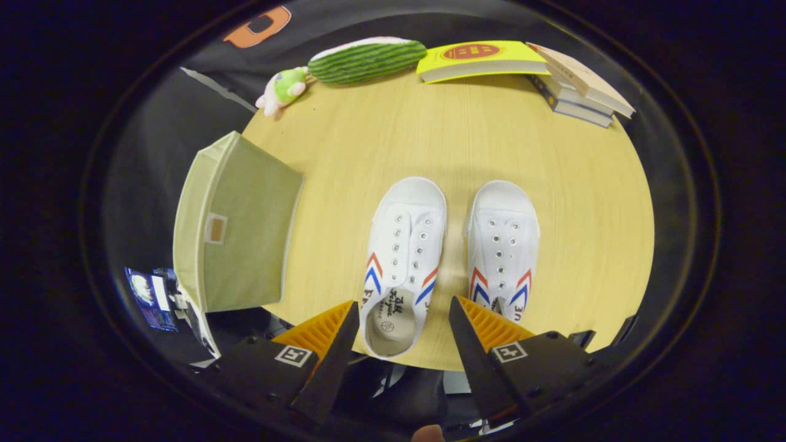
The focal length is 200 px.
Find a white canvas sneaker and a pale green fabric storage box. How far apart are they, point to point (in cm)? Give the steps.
White canvas sneaker: at (410, 217), depth ~ 21.9 cm
Pale green fabric storage box: at (241, 188), depth ~ 20.9 cm
Gap in the image plane ~ 23.3 cm
Depth gap = 21.9 - 20.9 = 1.0 cm
Total distance = sqrt(gap in the image plane**2 + depth gap**2) = sqrt(23.3**2 + 1.0**2) = 23.3 cm
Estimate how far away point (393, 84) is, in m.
0.347
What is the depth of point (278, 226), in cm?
29.0
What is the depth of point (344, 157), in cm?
31.9
